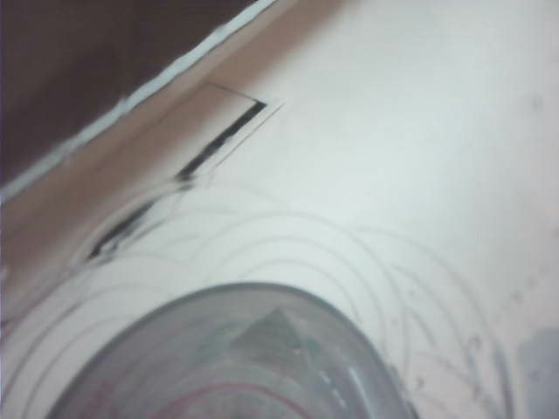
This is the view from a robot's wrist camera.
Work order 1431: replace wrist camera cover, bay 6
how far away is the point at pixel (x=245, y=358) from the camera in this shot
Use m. 0.244
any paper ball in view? No, none in view.
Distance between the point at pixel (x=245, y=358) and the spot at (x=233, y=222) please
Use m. 0.102
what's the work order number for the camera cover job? The work order number is 1431.
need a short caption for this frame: A translucent rounded object in front of a pale surface marked with faint curved lines.
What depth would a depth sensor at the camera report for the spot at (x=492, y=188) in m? 0.271
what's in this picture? A blurry close-up shows a clear, rounded object at the bottom, a pale surface with curved lines and dark marks, and a dark brown area at the top left.
